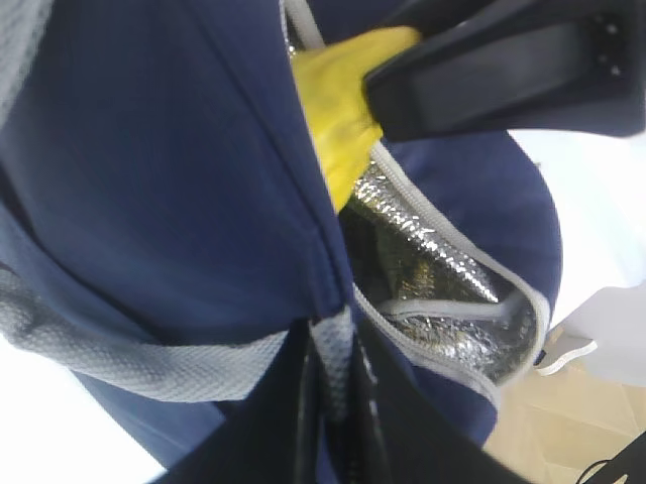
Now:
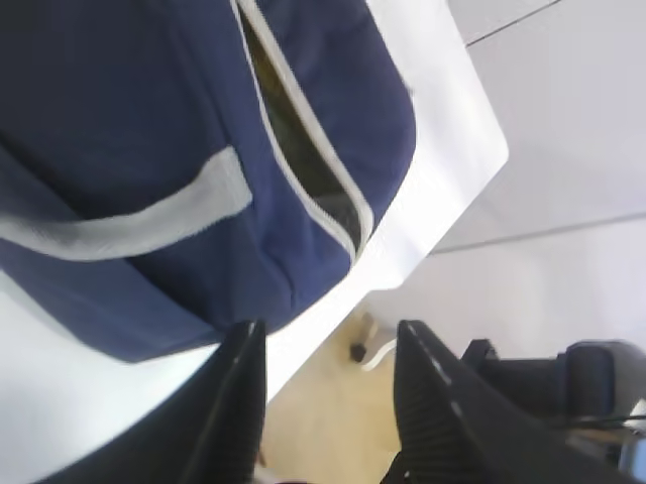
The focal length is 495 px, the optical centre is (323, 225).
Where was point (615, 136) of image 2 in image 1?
out of view
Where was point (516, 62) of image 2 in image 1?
out of view
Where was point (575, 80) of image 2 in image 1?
out of view
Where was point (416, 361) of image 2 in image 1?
on the gripper
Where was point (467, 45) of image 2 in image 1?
out of view
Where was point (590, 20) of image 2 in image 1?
out of view
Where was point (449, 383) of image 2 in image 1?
on the gripper
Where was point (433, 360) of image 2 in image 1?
on the gripper
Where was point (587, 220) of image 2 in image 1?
out of view
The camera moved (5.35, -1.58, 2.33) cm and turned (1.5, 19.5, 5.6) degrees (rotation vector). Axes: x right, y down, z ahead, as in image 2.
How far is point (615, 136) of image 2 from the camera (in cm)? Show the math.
Same point in image 1: out of view, so can't triangulate
Estimated depth: about 72.1 cm
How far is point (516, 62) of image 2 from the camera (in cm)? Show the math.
Same point in image 1: out of view, so can't triangulate
Estimated depth: about 73.8 cm
